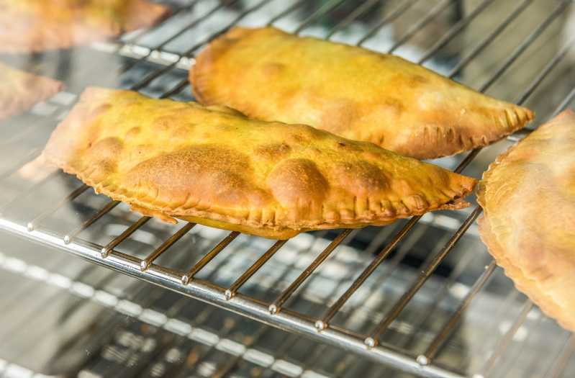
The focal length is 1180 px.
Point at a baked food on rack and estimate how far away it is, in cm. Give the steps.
Location: (241, 167)
Edges: (50, 138), (464, 203)
Apparent size = √((464 − 50)² + (203 − 138)²) = 419 px
True size ≈ 19.0 cm
Distance from the camera = focal length × true size ÷ apparent size = 1180 × 19.0 ÷ 419 = 53.5 cm
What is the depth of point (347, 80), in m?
0.61
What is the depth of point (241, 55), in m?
0.66
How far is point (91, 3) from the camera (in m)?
0.71
